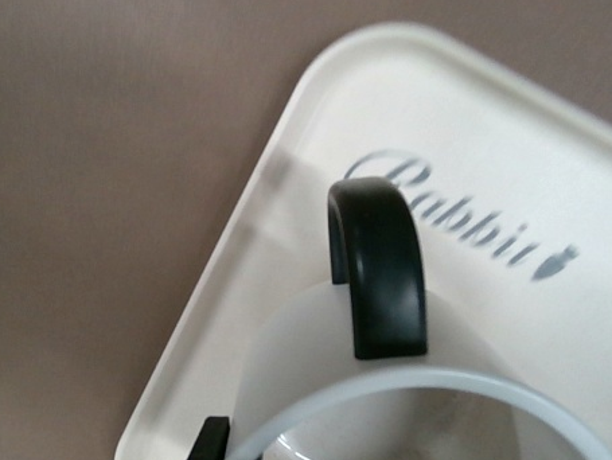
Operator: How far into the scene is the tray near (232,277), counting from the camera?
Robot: I'd say 7.6 inches.
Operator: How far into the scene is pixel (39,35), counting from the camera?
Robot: I'd say 7.4 inches.
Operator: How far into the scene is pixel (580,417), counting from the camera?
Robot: I'd say 7.9 inches.
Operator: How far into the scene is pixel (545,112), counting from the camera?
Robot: I'd say 7.3 inches.
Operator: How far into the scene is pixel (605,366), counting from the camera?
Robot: I'd say 7.8 inches.
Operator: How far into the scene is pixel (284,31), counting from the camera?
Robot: I'd say 7.3 inches.
